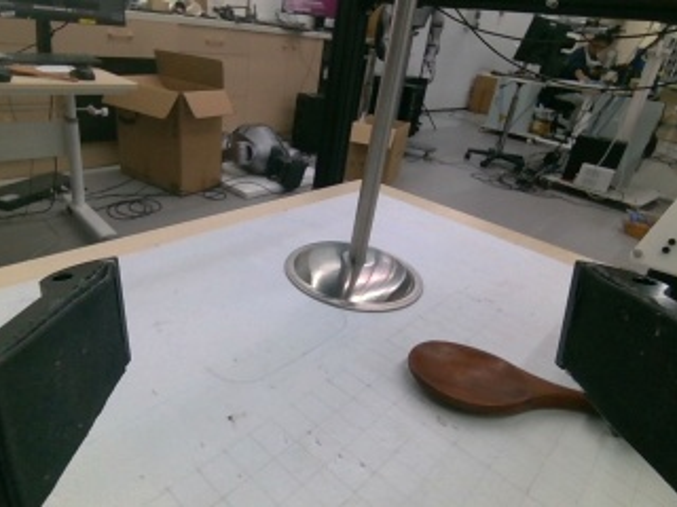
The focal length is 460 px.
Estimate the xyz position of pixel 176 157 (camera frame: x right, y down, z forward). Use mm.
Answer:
(-812, -483, 2235)

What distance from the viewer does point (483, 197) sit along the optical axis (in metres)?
3.155

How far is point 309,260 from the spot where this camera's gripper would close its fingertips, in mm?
397

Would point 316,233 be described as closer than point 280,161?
Yes

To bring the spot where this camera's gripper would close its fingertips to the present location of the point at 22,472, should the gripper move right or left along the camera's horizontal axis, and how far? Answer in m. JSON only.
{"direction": "left", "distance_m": 0.038}

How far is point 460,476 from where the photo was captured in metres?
0.292

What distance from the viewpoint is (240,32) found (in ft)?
9.421

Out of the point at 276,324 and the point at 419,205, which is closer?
the point at 276,324

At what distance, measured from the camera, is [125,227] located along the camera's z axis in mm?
1908

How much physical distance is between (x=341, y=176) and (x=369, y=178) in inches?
53.13

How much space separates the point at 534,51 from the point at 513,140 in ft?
3.257

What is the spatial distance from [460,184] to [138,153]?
2.137m

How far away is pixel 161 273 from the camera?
448 millimetres

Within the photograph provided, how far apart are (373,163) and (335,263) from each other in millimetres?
123

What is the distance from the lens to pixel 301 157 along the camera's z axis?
2654 millimetres

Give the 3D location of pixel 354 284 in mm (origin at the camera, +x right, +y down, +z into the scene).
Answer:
(15, 32, 478)

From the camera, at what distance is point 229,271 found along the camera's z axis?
0.471m

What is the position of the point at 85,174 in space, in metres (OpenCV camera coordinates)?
(-1.381, -0.434, 2.385)

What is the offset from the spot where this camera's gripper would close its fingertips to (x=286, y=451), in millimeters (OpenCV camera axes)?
(-32, 116, 171)

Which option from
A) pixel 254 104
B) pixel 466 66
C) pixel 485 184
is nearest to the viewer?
pixel 254 104

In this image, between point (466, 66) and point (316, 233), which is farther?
point (466, 66)

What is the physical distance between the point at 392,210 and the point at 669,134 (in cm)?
442.4

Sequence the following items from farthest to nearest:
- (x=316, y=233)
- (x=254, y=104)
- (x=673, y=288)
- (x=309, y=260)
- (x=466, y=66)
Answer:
(x=466, y=66) → (x=254, y=104) → (x=316, y=233) → (x=309, y=260) → (x=673, y=288)

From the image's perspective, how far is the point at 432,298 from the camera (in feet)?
1.595

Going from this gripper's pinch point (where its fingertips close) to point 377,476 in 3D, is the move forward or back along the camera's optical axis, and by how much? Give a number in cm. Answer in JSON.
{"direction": "forward", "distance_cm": 16.7}

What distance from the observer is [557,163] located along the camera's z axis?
383.3cm

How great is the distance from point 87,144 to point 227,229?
88.20 inches
